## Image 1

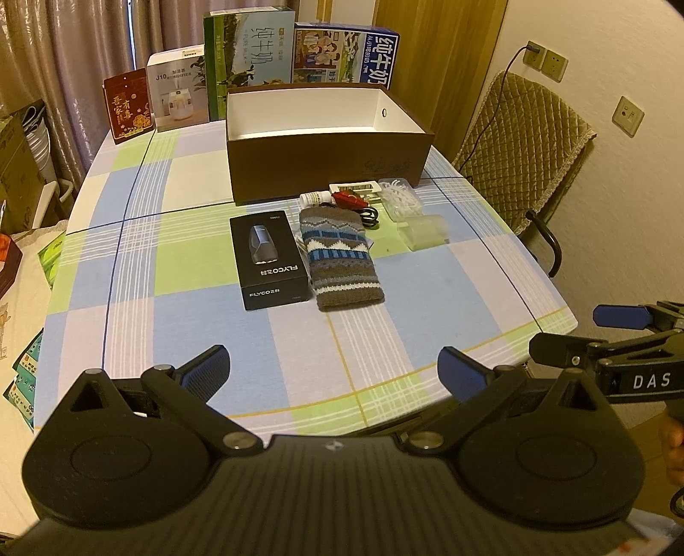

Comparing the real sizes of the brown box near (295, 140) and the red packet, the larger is the brown box.
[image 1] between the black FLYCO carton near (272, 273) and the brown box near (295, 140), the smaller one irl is the black FLYCO carton.
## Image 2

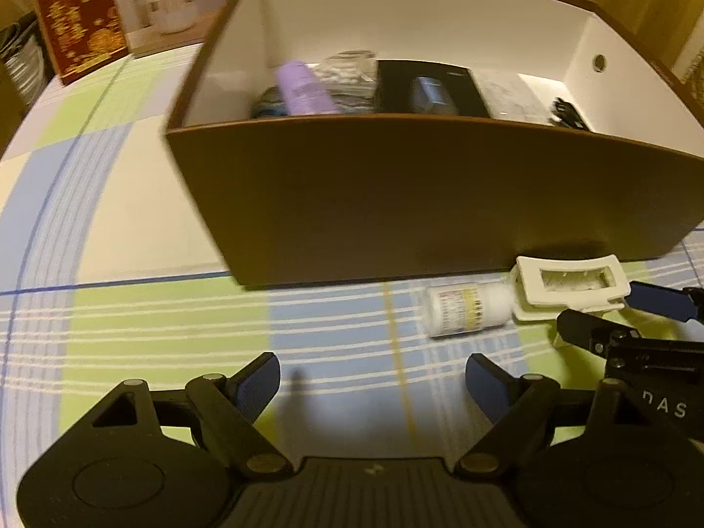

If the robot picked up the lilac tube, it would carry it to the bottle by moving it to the right in the frame.
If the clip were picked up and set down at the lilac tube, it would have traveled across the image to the left.
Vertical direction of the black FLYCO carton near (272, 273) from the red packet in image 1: down
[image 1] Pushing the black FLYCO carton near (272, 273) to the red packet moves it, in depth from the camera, farther
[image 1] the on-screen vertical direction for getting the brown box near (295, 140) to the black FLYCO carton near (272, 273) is down
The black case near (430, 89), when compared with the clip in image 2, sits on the left.
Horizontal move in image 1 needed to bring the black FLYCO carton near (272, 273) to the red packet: left.
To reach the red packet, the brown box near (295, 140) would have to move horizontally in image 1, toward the left.
